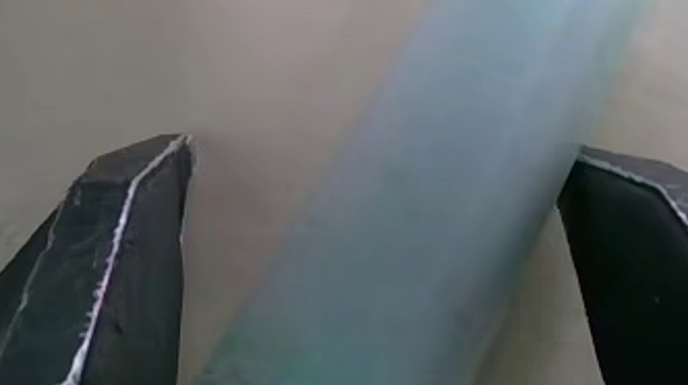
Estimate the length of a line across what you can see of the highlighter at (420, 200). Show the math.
Physical size ≈ 2.4 cm
Edge pixels: (335, 162), (530, 250)
Apparent size = √((530 - 335)² + (250 - 162)²) = 214 px
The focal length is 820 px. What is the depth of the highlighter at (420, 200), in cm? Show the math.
Distance from the camera = focal length · physical size / apparent size = 820 · 2.4 / 214 = 9.2 cm
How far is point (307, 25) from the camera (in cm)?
11.7
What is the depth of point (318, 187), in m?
0.100
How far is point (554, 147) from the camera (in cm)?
9.2
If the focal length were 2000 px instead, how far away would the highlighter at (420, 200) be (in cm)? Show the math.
Distance from the camera = focal length · physical size / apparent size = 2000 · 2.4 / 214 = 22.4 cm
